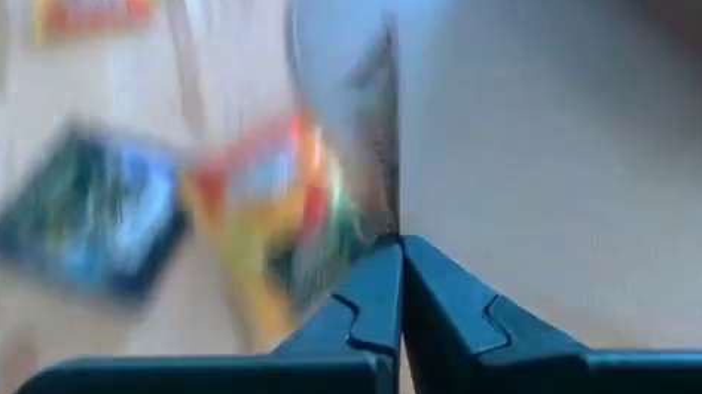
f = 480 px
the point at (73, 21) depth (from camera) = 0.26 m
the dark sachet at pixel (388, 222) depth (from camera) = 0.19 m
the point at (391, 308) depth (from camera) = 0.07 m
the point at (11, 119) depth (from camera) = 0.23 m
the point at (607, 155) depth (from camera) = 0.21 m
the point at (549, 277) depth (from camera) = 0.18 m
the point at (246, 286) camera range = 0.18 m
